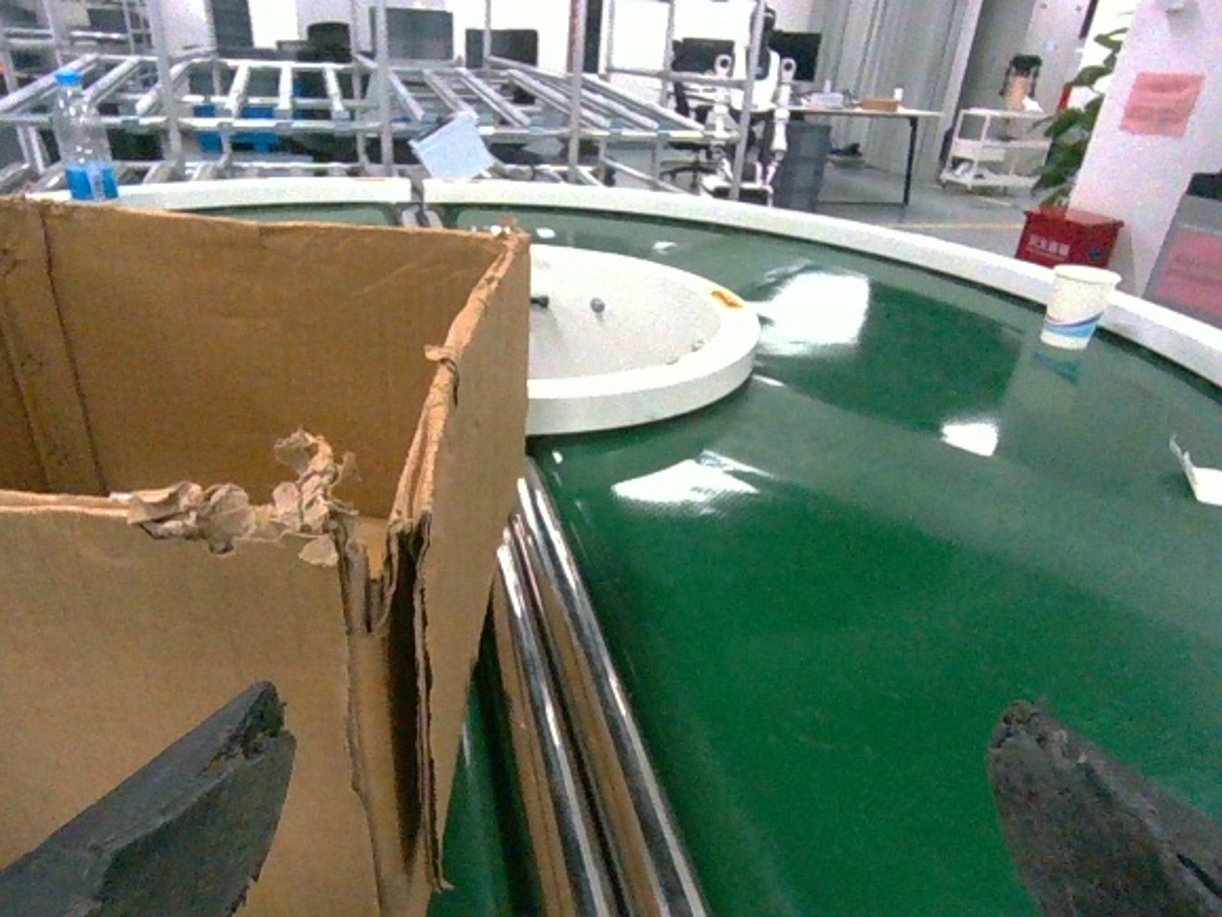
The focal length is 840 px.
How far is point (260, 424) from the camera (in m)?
0.526
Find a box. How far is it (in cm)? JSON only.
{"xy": [148, 528], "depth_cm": 17.8}
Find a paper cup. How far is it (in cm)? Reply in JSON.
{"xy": [1079, 302], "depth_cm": 98.3}
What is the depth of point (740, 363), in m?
0.809
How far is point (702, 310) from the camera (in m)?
0.964
